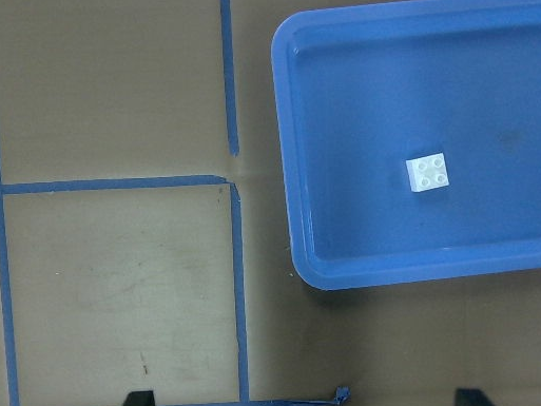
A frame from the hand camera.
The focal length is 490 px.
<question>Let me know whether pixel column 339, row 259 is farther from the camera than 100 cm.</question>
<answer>no</answer>
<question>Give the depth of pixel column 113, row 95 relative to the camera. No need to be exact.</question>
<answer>49 cm</answer>
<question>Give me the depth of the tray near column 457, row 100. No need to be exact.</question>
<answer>50 cm</answer>
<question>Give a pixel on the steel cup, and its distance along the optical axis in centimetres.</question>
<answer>I can't see the steel cup here.</answer>
